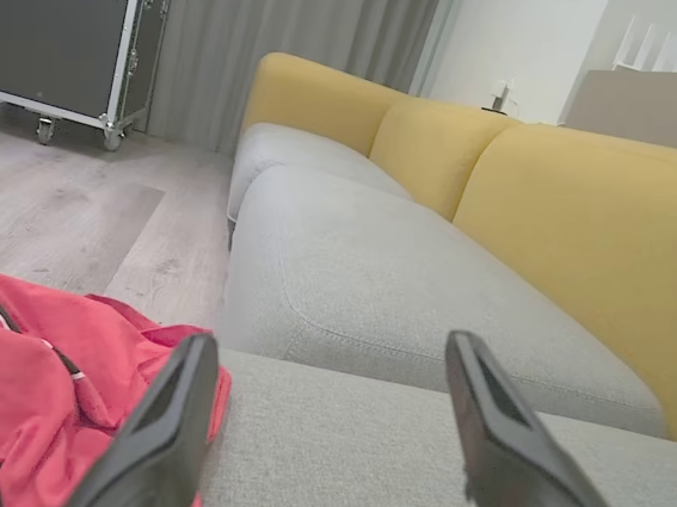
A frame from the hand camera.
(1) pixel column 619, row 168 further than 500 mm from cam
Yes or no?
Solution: Yes.
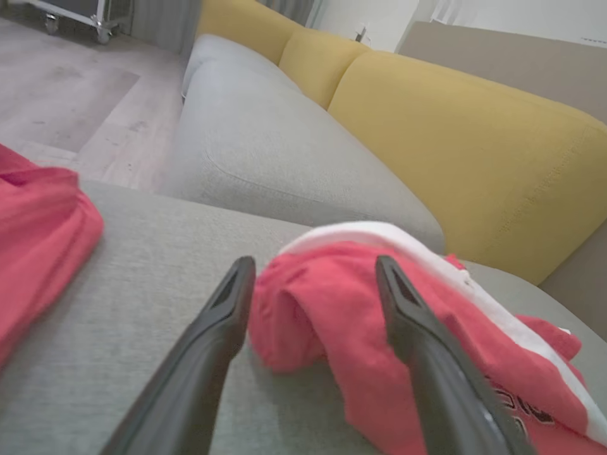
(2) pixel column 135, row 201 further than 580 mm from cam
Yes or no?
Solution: No.
